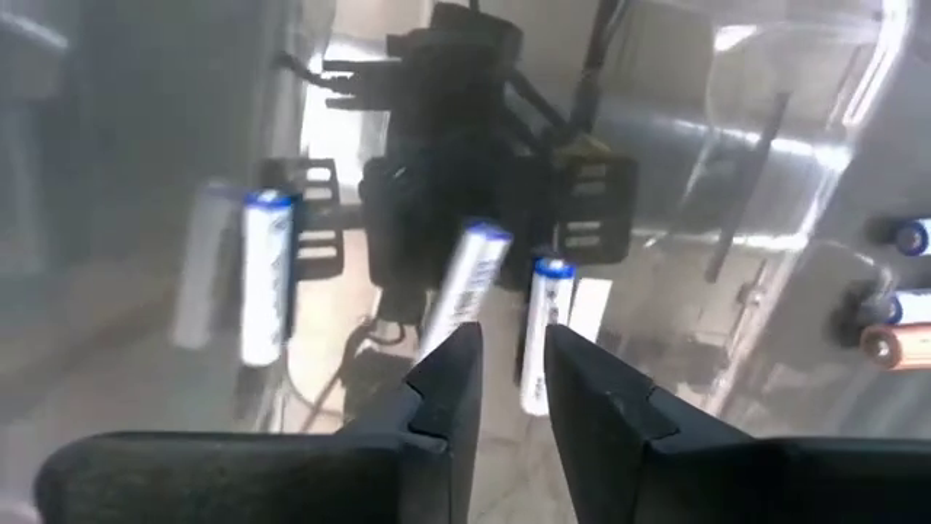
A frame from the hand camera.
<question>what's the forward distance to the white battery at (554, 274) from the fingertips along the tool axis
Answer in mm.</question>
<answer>Around 22mm</answer>
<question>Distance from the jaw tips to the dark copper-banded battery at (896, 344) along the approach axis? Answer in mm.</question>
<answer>Around 26mm</answer>
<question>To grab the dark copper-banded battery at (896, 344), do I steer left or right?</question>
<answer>Right</answer>
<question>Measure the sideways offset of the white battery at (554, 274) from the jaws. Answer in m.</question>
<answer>0.013m right</answer>
